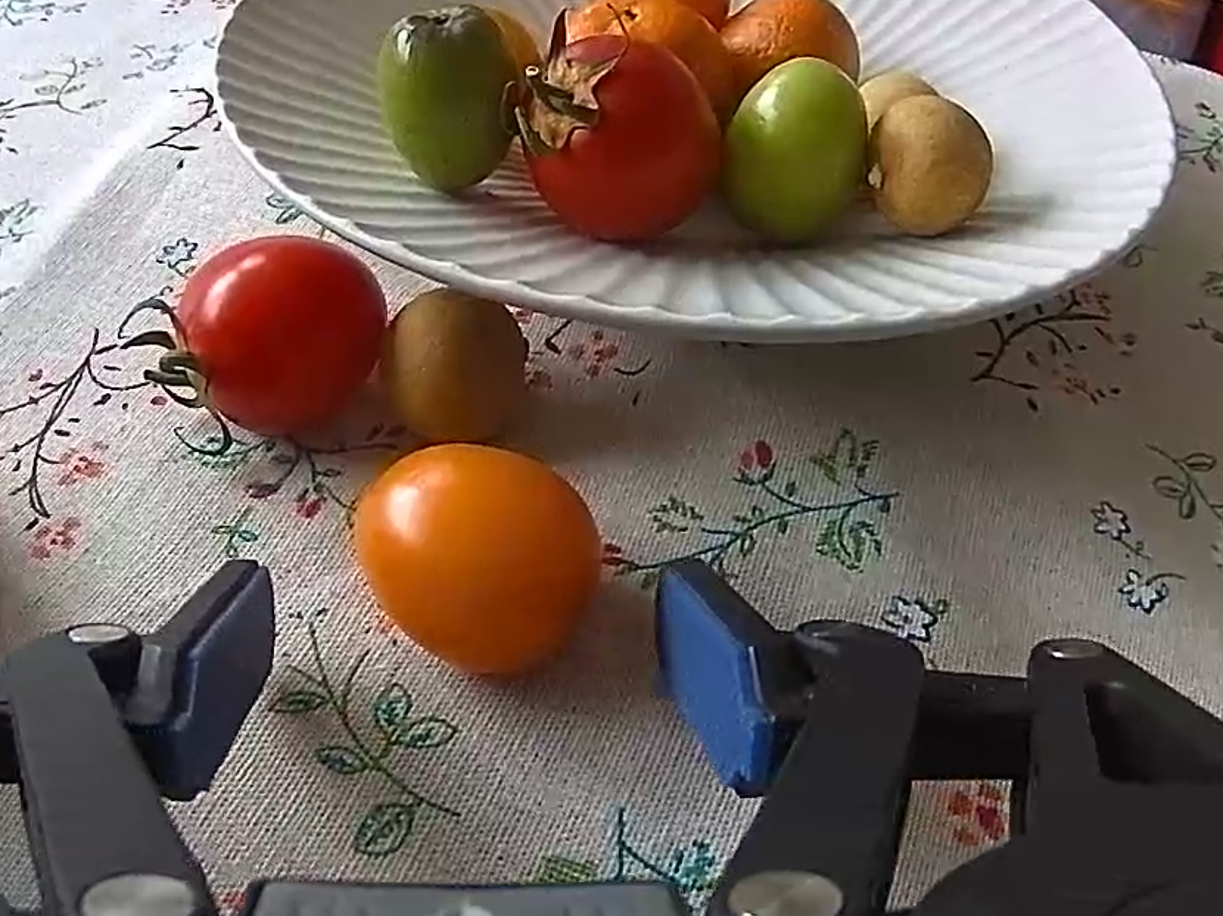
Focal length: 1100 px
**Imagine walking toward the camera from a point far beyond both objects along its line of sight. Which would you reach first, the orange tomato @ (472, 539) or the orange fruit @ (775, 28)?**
The orange fruit.

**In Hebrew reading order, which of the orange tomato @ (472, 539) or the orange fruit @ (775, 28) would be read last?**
The orange tomato.

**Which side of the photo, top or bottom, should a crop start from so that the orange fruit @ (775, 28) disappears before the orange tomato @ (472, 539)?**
Top.

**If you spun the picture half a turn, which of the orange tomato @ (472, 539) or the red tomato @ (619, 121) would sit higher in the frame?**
The orange tomato.

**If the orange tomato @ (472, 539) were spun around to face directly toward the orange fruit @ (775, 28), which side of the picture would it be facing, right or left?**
Right.

